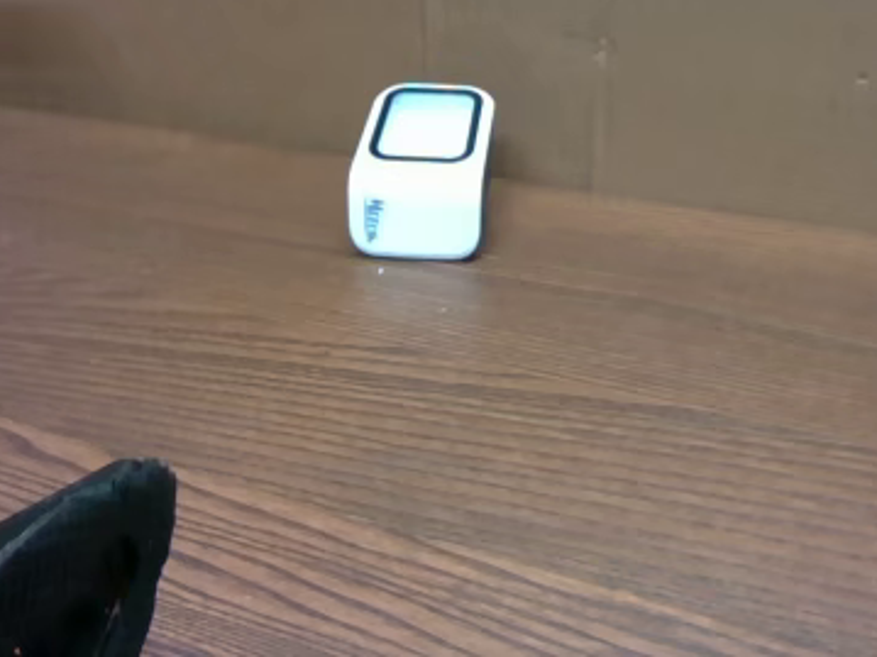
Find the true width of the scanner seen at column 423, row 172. 9.3 cm
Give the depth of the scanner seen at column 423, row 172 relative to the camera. 52.3 cm
